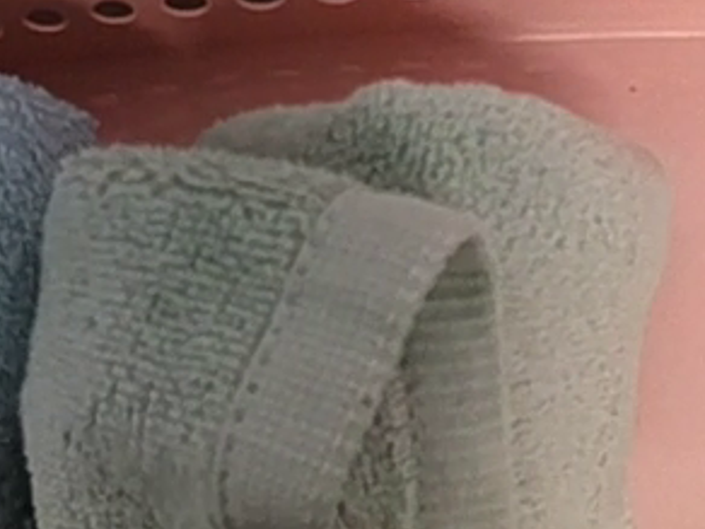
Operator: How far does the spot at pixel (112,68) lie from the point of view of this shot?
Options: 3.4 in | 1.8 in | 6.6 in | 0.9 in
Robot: 6.6 in
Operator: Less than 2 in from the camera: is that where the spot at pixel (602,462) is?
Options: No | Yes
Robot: No
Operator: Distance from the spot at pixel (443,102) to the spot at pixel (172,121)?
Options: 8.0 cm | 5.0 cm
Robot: 8.0 cm
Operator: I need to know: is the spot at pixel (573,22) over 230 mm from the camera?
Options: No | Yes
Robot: No
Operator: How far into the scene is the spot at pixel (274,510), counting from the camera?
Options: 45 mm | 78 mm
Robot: 78 mm
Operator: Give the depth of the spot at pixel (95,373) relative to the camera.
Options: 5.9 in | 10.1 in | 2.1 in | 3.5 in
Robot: 3.5 in
